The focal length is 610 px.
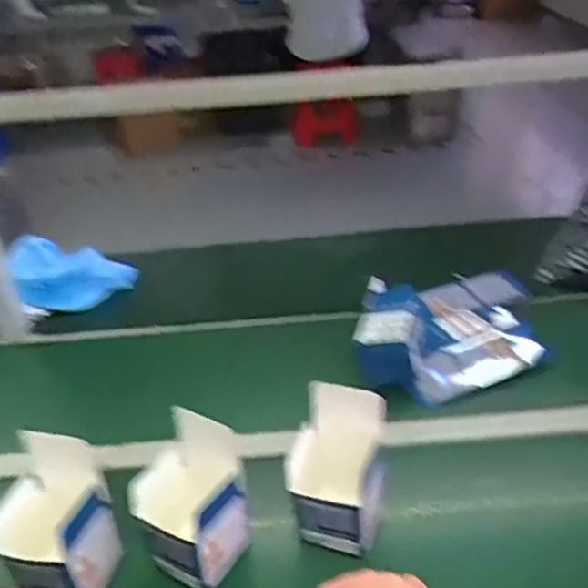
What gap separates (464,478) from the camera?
2.814ft

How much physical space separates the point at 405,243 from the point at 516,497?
679 millimetres

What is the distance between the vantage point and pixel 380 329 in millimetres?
873

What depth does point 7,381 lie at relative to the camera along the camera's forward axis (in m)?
1.060

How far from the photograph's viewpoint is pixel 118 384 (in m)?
1.071

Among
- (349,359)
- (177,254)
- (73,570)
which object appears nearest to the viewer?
(73,570)

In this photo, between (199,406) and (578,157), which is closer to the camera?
(199,406)

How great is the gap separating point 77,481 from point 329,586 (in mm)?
321

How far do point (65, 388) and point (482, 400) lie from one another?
0.703 meters

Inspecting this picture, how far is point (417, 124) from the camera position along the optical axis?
2.671m

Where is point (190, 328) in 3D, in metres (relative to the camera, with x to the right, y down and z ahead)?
(-0.171, 0.057, 1.012)

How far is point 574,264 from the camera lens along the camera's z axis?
1039mm

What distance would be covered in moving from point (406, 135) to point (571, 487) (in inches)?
87.11

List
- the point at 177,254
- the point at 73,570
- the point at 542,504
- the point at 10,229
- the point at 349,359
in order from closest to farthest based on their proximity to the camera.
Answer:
the point at 73,570 < the point at 542,504 < the point at 349,359 < the point at 177,254 < the point at 10,229

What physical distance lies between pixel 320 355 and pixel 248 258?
0.361m

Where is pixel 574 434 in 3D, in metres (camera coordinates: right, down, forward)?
(0.386, 0.193, 0.837)

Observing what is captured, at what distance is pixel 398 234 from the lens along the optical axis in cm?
137.2

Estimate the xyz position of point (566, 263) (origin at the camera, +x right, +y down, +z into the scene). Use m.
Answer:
(0.470, -0.053, 1.050)

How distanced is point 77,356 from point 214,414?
0.257 m

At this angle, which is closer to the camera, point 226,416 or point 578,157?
point 226,416

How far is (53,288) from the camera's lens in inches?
41.27

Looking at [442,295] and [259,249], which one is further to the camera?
[259,249]

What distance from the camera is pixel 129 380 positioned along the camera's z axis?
1.069m
